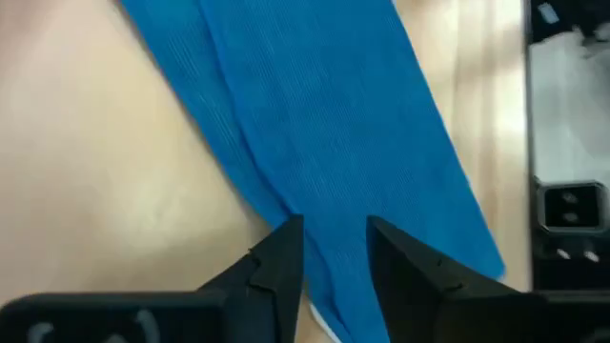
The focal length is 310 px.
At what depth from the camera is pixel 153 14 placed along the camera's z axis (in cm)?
10.9

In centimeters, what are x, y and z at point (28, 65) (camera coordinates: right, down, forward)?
(-8.1, -3.1, 8.8)

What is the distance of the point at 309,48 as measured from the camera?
0.150 meters

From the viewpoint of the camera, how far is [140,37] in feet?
0.352

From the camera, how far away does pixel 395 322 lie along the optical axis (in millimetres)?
80

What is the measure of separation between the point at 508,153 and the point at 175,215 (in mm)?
297

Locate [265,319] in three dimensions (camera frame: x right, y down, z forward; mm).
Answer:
(-7, 24, 51)

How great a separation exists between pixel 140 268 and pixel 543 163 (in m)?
0.392

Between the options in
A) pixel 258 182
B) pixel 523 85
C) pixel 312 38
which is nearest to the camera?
pixel 258 182

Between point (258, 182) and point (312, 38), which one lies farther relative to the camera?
point (312, 38)

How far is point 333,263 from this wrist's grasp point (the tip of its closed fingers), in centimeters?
3.6

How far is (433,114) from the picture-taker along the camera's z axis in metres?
0.205

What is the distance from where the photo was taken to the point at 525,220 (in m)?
0.290

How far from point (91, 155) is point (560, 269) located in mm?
364

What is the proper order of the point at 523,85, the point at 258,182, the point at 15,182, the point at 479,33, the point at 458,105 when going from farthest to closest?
the point at 523,85 → the point at 479,33 → the point at 458,105 → the point at 258,182 → the point at 15,182

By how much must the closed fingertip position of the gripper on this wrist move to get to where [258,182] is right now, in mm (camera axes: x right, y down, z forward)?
(-30, -16, 16)

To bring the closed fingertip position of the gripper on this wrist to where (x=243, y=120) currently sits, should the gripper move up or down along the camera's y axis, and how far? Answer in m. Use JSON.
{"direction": "up", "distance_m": 0.040}

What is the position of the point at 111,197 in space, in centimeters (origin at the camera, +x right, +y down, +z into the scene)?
(-6.1, 0.7, 9.6)

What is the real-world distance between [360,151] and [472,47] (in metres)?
0.192

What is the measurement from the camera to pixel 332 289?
13.8 cm

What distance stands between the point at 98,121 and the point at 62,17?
3.3 centimetres

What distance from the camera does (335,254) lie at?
0.141 m

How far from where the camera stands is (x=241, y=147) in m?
0.123

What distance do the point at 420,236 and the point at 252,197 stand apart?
109mm

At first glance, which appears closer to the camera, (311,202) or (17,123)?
(17,123)

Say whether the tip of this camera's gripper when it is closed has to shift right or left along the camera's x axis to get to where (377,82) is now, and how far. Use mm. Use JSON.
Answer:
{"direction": "right", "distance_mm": 30}

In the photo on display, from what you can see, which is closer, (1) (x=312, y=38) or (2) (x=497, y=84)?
(1) (x=312, y=38)
